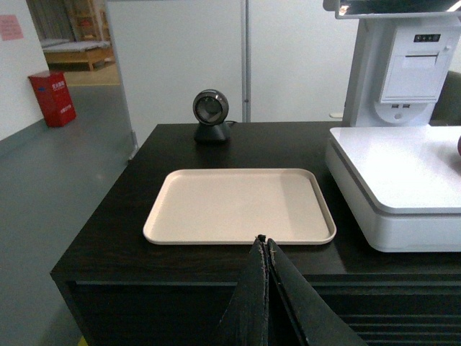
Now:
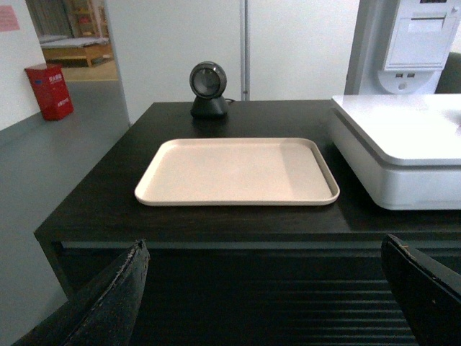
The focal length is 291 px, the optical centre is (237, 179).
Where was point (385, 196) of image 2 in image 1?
[378, 239]
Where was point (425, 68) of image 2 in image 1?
[419, 100]
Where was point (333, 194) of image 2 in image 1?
[330, 233]
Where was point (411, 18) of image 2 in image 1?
[405, 55]
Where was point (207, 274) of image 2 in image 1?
[212, 310]
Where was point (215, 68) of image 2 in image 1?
[217, 96]
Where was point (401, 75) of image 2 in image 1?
[397, 106]
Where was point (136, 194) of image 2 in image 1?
[144, 232]
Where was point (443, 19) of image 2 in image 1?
[436, 57]
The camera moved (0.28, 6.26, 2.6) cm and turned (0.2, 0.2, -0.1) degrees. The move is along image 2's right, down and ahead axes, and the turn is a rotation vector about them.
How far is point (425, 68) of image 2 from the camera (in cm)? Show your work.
In image 1: (419, 100)
Lens distortion: small
Corrected for the turn = (419, 100) rotated by (-0.2, -0.2, 0.1) degrees = (418, 102)
Parallax in y = 102 - 68 = 34 px
Pixels from centre = 102 - 179 = -77 px
Depth = (focal length * move down - pixels from centre * move ahead) / parallax = (291 * 6.26 - (-77) * 2.6) / 34 = (1821.66 - (-200.2)) / 34 = 2021.86 / 34 = 59.5 cm
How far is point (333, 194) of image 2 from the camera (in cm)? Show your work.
In image 1: (330, 233)
Lens distortion: small
Corrected for the turn = (330, 233) rotated by (-0.2, -0.2, 0.1) degrees = (329, 234)
Parallax in y = 234 - 194 = 40 px
Pixels from centre = 234 - 179 = 55 px
Depth = (focal length * move down - pixels from centre * move ahead) / parallax = (291 * 6.26 - 55 * 2.6) / 40 = (1821.66 - 143) / 40 = 1678.66 / 40 = 42.0 cm
